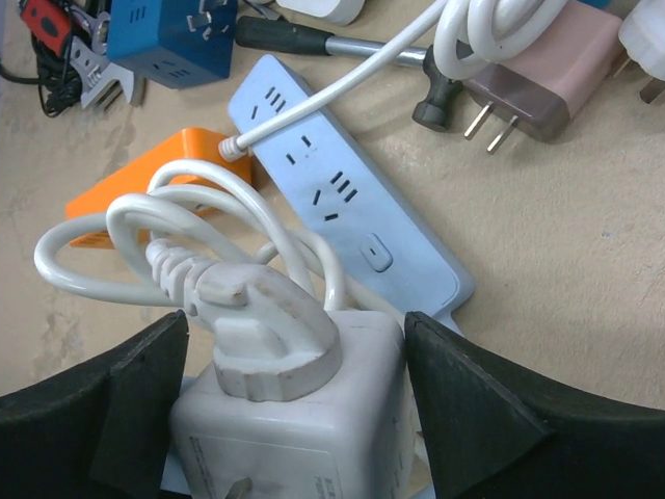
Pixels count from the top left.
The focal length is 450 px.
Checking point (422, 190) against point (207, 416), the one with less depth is point (207, 416).
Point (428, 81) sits 22.9 centimeters from the camera.
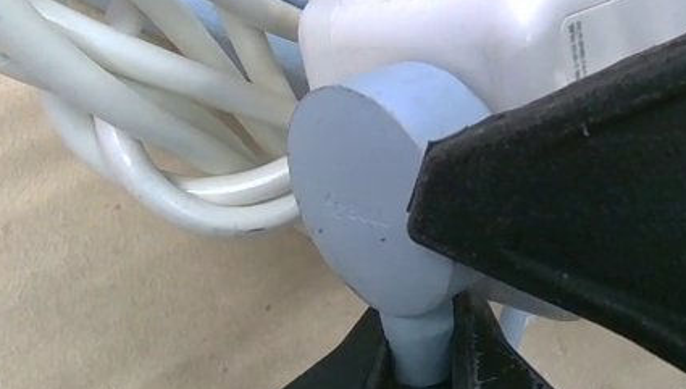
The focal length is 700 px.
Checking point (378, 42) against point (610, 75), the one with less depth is point (610, 75).
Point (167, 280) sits 19.7 centimeters from the camera.
